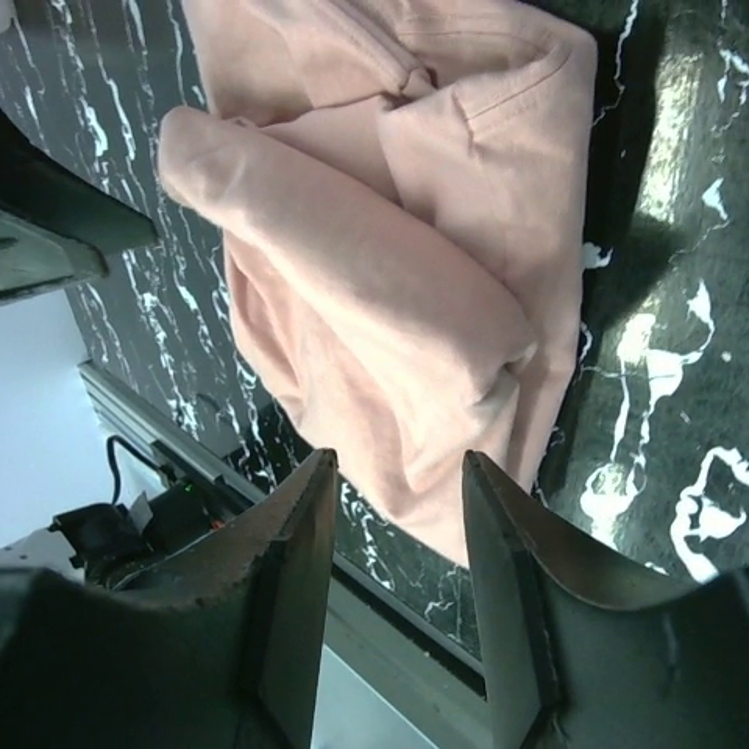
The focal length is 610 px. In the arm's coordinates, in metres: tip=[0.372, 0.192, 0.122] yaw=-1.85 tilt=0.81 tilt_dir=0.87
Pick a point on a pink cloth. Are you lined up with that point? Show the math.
Pink cloth: pixel (387, 156)
Going straight down, the gripper lands at: (619, 311)
Error right in the image ≈ -0.081 m
Error up in the image ≈ 0.046 m
Image right, in the arm's axes = (cos(yaw), sin(yaw)) = (cos(-1.85), sin(-1.85)) = (-0.276, -0.961)
Image up, in the arm's axes = (-sin(yaw), cos(yaw)) = (0.961, -0.276)
Move = error right × image right + error up × image up = -0.081 × (-0.276, -0.961) + 0.046 × (0.961, -0.276) = (0.067, 0.065) m
Goal = tip + move = (0.372, 0.192) + (0.067, 0.065) = (0.439, 0.257) m
Length of the move = √(0.067² + 0.065²) = 0.093 m
Lined up (within 0.02 m)? 0.093 ≥ 0.02, so no
